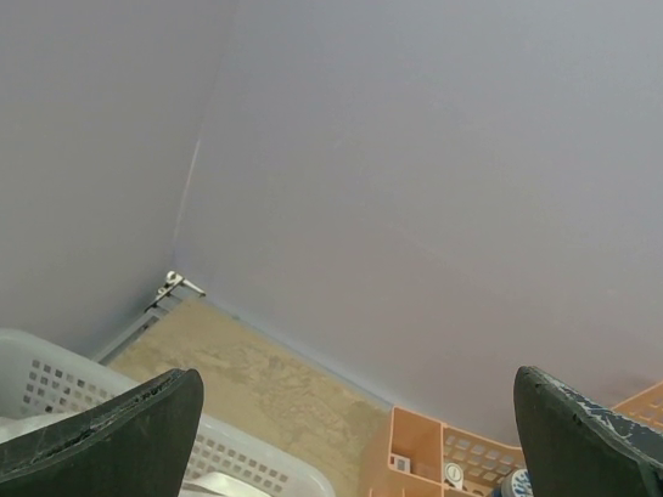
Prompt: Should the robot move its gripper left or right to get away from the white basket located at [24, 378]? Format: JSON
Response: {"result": "right"}

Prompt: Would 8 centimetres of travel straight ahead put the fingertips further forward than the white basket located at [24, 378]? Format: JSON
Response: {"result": false}

